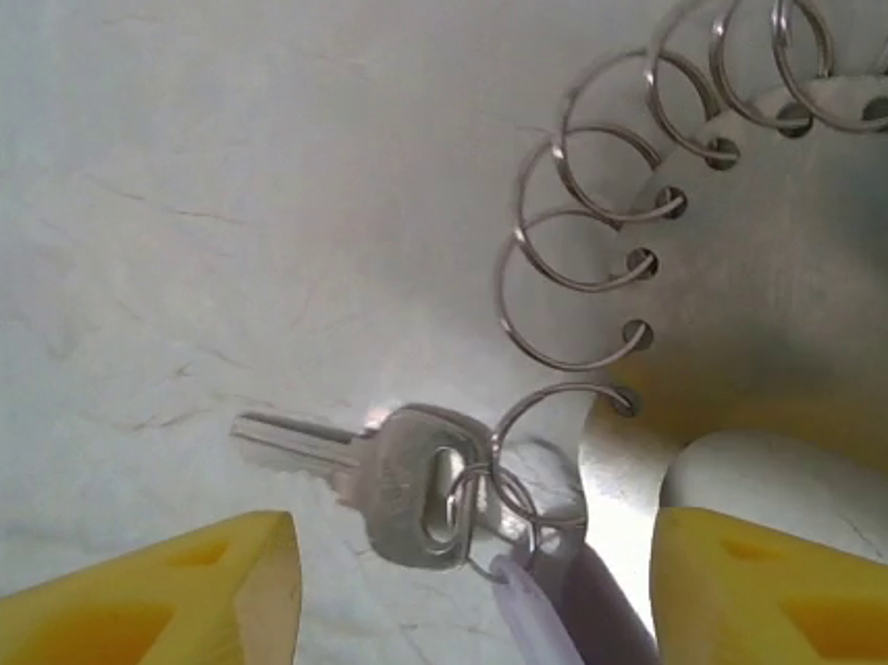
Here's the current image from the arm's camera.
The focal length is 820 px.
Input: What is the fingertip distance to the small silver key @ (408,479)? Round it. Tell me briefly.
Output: Around 5cm, I'd say.
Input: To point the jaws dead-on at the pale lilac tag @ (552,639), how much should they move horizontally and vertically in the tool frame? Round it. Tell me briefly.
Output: 1cm to the right and 3cm down, roughly.
